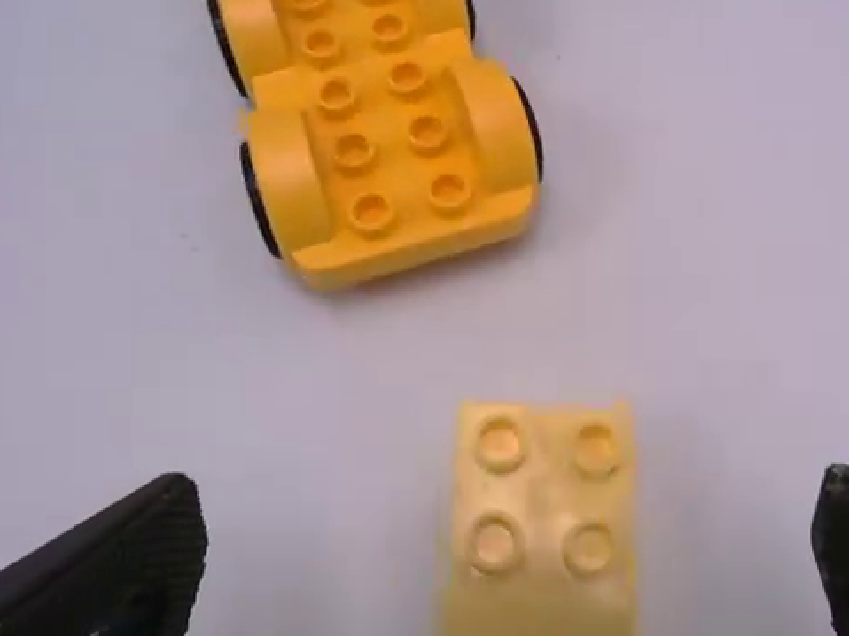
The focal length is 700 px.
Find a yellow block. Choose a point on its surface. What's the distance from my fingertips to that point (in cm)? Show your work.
Where the fingertips would meet: pixel (507, 509), depth: about 9.5 cm
Yellow block: pixel (541, 603), depth: about 10.8 cm
Forward = object depth - fingertip depth = 10.8 - 9.5 = 1.3 cm
Right of the fingertips: about 0.5 cm
Down from the fingertips: about 2.0 cm
Distance = sqrt(forward^2 + right^2 + down^2) = sqrt(1.3^2 + 0.5^2 + 2.0^2) = 2.4 cm
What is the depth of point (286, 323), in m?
0.153
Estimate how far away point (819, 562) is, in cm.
9.3
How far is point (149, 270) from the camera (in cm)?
15.8
